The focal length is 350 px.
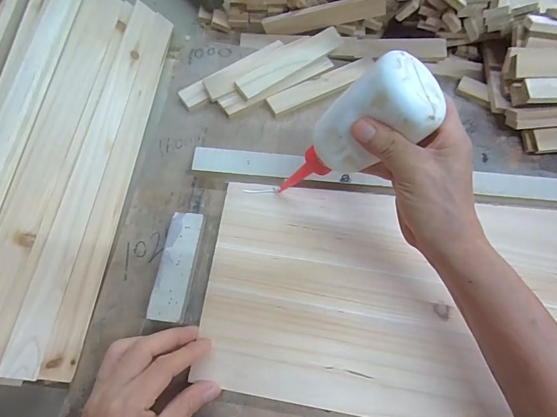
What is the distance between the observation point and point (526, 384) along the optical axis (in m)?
0.236

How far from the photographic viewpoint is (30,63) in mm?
367

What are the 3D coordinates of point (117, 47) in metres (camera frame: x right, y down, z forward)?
(-0.198, -0.199, 0.426)

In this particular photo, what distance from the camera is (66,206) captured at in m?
0.334

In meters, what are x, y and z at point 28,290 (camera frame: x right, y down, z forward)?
(-0.214, 0.070, 0.297)

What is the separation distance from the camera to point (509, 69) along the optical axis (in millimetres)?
410

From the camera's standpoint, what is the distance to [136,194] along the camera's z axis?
37.4cm

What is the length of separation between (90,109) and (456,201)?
374 millimetres

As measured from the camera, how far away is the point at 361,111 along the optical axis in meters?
0.252

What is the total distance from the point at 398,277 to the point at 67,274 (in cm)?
31.2

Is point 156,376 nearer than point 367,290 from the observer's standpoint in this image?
Yes

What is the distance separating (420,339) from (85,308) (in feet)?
1.025

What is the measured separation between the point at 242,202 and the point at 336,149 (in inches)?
5.10

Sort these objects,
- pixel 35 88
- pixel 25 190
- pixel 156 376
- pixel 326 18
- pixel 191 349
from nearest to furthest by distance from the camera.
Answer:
pixel 156 376, pixel 191 349, pixel 25 190, pixel 35 88, pixel 326 18

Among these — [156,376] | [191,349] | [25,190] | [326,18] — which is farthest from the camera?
[326,18]

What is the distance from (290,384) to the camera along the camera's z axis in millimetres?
304

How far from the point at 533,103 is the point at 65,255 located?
51.9cm

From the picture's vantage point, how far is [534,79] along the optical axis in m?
0.386

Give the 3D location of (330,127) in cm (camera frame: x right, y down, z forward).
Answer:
(4.1, -6.3, 27.1)

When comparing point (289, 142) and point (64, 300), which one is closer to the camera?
point (64, 300)

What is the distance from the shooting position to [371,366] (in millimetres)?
314

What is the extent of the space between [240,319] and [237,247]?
0.070m

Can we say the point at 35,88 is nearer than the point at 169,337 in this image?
No
